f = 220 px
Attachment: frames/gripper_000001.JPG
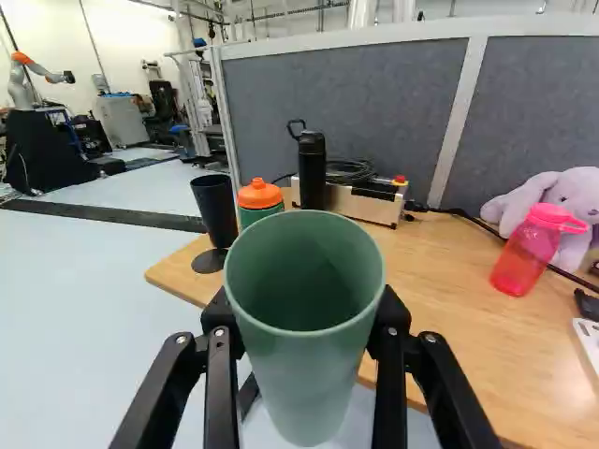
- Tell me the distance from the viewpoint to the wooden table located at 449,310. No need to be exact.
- 39 cm
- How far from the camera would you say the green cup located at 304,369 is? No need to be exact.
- 9 cm
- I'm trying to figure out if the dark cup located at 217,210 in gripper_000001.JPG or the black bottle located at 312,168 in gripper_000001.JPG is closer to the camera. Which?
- The dark cup
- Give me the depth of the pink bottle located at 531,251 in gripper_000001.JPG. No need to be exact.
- 37 cm
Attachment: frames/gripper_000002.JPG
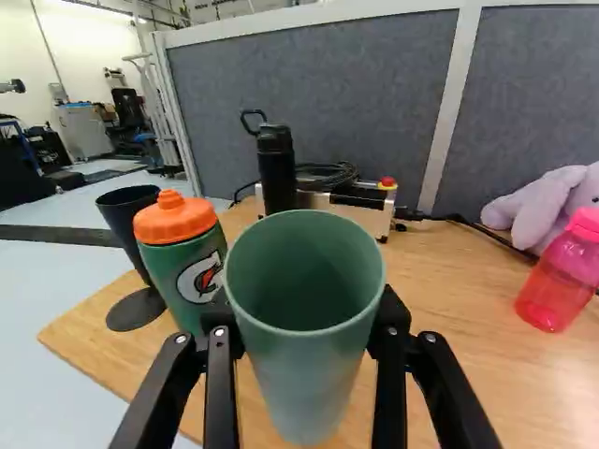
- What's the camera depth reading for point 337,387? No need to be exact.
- 11 cm
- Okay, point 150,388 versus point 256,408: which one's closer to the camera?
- Point 150,388
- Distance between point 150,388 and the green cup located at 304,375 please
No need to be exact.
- 7 cm
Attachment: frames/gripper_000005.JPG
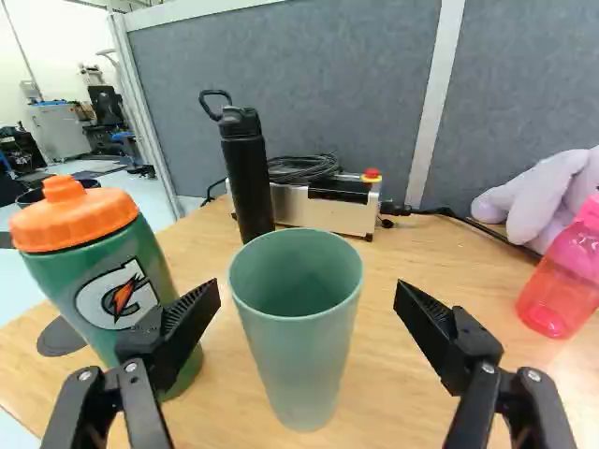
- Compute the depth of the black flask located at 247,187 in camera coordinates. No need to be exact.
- 38 cm
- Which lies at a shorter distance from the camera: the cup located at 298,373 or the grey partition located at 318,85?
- The cup
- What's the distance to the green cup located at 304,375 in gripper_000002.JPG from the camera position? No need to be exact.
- 10 cm
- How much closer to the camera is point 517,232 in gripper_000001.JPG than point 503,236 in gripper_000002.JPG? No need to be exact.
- 13 cm
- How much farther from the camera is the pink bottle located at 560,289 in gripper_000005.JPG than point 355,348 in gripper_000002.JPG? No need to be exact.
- 14 cm
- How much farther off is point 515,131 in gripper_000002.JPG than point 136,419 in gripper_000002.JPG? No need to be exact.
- 41 cm
